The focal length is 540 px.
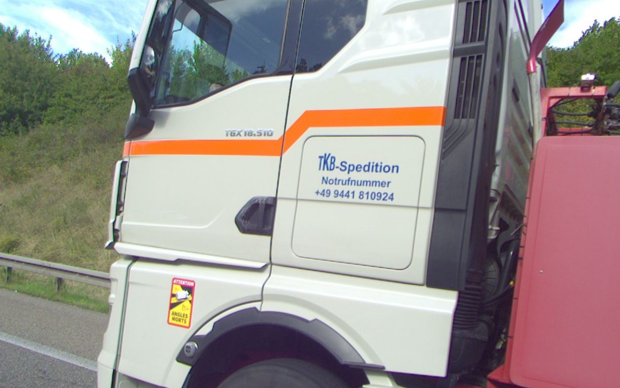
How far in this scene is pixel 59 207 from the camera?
22.0 meters

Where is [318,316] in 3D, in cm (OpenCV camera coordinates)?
(4, 54, 243)

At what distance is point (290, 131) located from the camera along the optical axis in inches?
106

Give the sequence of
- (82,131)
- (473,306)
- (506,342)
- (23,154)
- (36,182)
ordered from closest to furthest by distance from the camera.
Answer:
(473,306), (506,342), (36,182), (23,154), (82,131)

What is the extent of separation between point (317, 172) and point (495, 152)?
31.3 inches

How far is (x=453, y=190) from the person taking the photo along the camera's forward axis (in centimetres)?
228

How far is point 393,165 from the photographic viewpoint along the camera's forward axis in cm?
244

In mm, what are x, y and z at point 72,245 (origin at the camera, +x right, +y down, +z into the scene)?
(-7853, 1629, 17221)

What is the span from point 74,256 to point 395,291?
1669 cm

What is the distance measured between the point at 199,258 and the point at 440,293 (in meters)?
1.27

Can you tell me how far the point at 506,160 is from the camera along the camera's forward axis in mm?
2192

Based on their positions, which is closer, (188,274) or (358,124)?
(358,124)

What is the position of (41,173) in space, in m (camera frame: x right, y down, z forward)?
(-13.31, -0.98, 26.14)

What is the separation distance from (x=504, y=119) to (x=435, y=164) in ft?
1.02

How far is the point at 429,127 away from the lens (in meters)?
2.37

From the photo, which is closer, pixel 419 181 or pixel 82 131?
pixel 419 181

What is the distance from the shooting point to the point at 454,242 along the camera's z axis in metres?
2.25

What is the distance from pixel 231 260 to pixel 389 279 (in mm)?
853

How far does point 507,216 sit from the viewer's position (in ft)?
7.15

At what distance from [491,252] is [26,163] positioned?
28.8 meters

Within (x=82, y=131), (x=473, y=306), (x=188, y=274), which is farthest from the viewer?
(x=82, y=131)

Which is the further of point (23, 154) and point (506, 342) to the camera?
point (23, 154)

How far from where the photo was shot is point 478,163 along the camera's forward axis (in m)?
2.24
